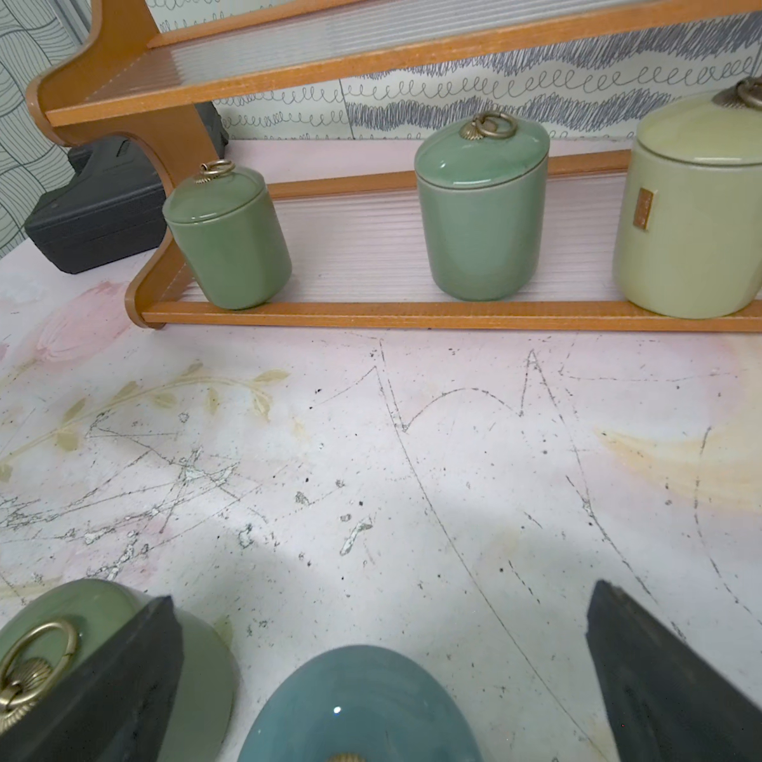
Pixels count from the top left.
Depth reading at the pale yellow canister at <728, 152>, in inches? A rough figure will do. 8 inches.
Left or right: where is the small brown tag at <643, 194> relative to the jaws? Right.
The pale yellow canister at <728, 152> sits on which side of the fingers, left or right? Right.
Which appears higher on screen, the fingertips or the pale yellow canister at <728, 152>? The pale yellow canister at <728, 152>.
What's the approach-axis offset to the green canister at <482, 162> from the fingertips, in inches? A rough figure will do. 8 inches.
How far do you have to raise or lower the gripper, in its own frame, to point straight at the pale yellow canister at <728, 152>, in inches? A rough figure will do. Up: 3 inches.
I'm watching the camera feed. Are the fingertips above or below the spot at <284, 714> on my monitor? Above.
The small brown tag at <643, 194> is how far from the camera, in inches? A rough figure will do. 9 inches.
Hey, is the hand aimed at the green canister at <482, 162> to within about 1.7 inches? No.
